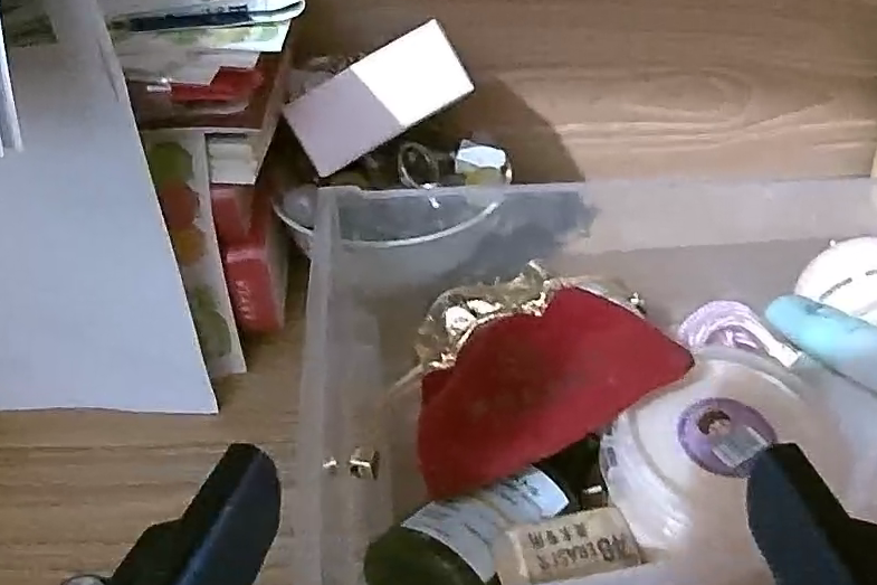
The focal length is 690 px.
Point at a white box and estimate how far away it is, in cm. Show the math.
Location: (380, 96)
Edge pixels: (299, 143), (454, 52)
Size in pixels = sqrt((454 - 299)**2 + (143 - 52)**2) = 180 px
Physical size ~ 7.0 cm
Distance from the camera = focal length * physical size / size in pixels = 690 * 7.0 / 180 = 26.8 cm
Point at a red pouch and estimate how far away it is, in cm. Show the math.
Location: (537, 387)
Edge pixels: (417, 443), (651, 319)
Size in pixels = sqrt((651 - 417)**2 + (443 - 319)**2) = 265 px
Physical size ~ 7.7 cm
Distance from the camera = focal length * physical size / size in pixels = 690 * 7.7 / 265 = 20.0 cm
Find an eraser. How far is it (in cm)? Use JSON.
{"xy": [571, 545], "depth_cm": 16.1}
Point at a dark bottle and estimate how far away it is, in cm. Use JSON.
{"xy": [447, 541], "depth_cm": 16.0}
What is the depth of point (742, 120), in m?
0.379
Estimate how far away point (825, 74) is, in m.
0.370
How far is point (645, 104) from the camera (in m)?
0.361
